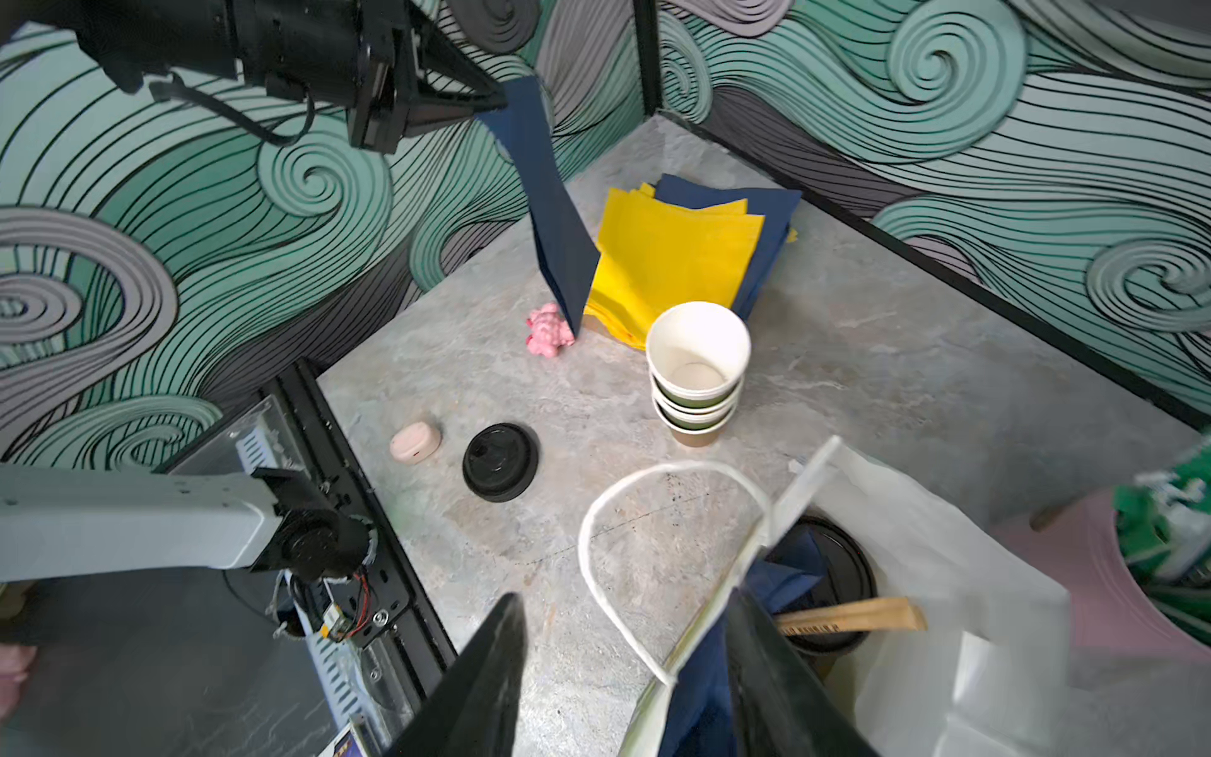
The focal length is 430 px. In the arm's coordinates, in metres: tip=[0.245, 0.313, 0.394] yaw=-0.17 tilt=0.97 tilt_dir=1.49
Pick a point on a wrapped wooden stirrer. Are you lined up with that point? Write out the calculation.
Wrapped wooden stirrer: pixel (852, 616)
Spot straight below the gripper: (671, 620)
Error right in the picture ≈ 0.104 m
Error up in the picture ≈ 0.001 m
Picture right, in the arm's axes = (cos(yaw), sin(yaw)) = (cos(-0.17), sin(-0.17)) = (0.986, -0.169)
Picture up, in the arm's axes = (-sin(yaw), cos(yaw)) = (0.169, 0.986)
Move = error right × picture right + error up × picture up = 0.104 × (0.986, -0.169) + 0.001 × (0.169, 0.986) = (0.103, -0.017) m
Goal = tip + move = (0.245, 0.313) + (0.103, -0.017) = (0.348, 0.296) m
Distance to move = √(0.103² + (-0.017)²) = 0.104 m
Lined up (within 0.02 m)? 0.104 ≥ 0.02, so no
